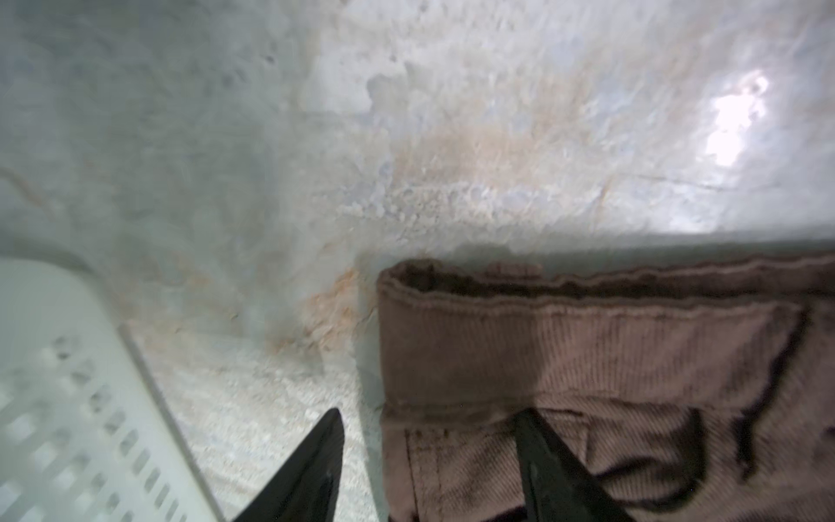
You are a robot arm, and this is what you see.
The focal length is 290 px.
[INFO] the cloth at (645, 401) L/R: Right
